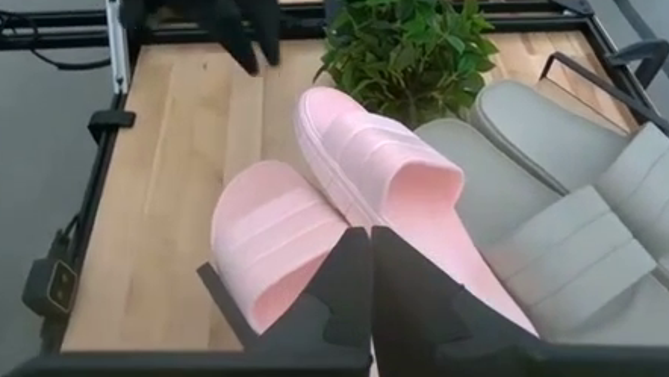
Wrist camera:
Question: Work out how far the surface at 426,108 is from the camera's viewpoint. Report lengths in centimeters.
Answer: 59.3 centimeters

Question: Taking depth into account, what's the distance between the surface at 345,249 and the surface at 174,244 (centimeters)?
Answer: 51.8 centimeters

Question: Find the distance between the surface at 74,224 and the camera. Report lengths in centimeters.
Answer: 58.0 centimeters

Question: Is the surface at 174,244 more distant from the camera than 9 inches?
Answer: yep

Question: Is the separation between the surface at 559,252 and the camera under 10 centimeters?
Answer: nope

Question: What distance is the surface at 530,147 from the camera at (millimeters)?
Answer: 429 millimeters

